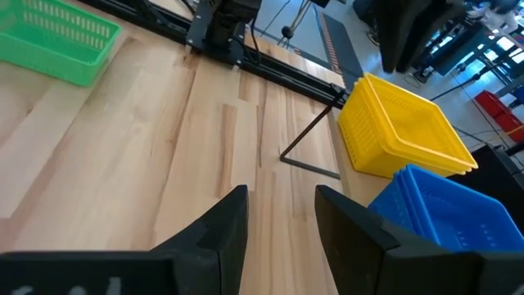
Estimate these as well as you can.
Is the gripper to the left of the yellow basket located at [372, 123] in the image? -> yes
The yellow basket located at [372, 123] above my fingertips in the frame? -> Yes.
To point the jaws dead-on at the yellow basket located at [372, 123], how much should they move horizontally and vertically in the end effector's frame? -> It's 0.116 metres right and 0.023 metres down.
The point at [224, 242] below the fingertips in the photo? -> Yes.
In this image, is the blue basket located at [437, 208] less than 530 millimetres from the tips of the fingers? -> yes
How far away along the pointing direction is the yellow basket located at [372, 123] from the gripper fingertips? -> 0.200 metres in the pointing direction.
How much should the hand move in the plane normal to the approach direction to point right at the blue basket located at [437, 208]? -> Move 0.188 metres right and 0.112 metres down.
